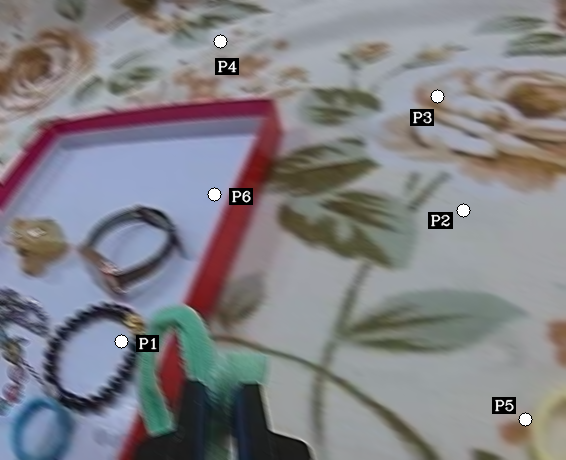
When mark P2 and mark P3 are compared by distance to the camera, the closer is mark P2.
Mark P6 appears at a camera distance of 31.7 cm.
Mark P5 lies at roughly 16.6 cm from the camera.
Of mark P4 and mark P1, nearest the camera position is mark P1.
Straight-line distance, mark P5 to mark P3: 21.1 cm.
